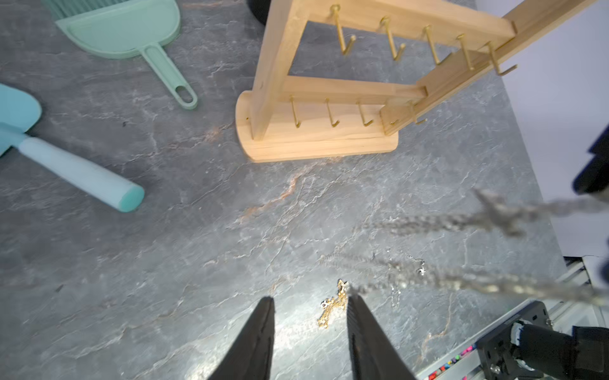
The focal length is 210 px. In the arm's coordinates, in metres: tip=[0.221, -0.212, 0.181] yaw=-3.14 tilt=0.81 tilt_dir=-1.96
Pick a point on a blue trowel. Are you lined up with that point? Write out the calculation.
Blue trowel: at (65, 165)
Going straight down, the gripper lands at: (252, 271)
Offset right in the picture ≈ -0.168 m
Offset up in the picture ≈ 0.088 m
Picture right, in the arm's axes = (cos(yaw), sin(yaw)) = (cos(-3.14), sin(-3.14)) = (-1.000, -0.002)
Picture up, in the arm's axes = (-sin(yaw), cos(yaw)) = (0.002, -1.000)
Move = offset right × picture right + offset up × picture up = -0.168 × (-1.000, -0.002) + 0.088 × (0.002, -1.000) = (0.168, -0.088) m
New position = tip + move = (0.221, -0.212) + (0.168, -0.088) = (0.389, -0.300) m
Distance to move = √(0.168² + (-0.088)²) = 0.190 m
Lined up (within 0.02 m)? 0.190 ≥ 0.02, so no
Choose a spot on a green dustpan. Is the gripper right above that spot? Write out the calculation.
Green dustpan: at (126, 29)
Going straight down, the gripper lands at: (252, 271)
Offset right in the picture ≈ -0.159 m
Offset up in the picture ≈ 0.249 m
Picture right, in the arm's axes = (cos(yaw), sin(yaw)) = (cos(-3.14), sin(-3.14)) = (-1.000, -0.002)
Picture up, in the arm's axes = (-sin(yaw), cos(yaw)) = (0.002, -1.000)
Move = offset right × picture right + offset up × picture up = -0.159 × (-1.000, -0.002) + 0.249 × (0.002, -1.000) = (0.159, -0.249) m
New position = tip + move = (0.221, -0.212) + (0.159, -0.249) = (0.380, -0.461) m
Distance to move = √(0.159² + (-0.249)²) = 0.295 m
Lined up (within 0.02 m)? 0.295 ≥ 0.02, so no
